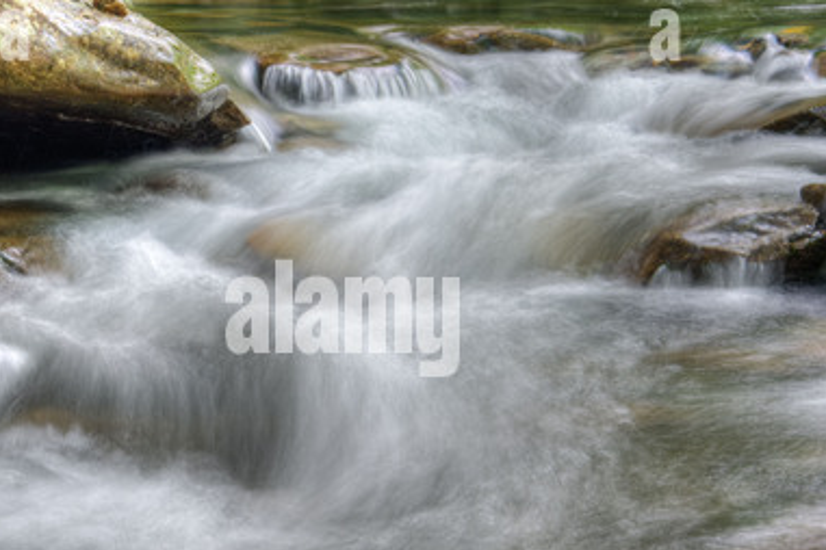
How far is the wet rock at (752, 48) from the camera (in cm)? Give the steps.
Edges: (765, 38), (750, 57)
Real span ≈ 27.5 cm
Span in pixels = sqrt((765 - 750)^2 + (57 - 38)^2) = 24 px
Focal length ≈ 790 px
Depth = focal length * real span / span in pixels = 790 * 27.5 / 24 = 905.2 cm
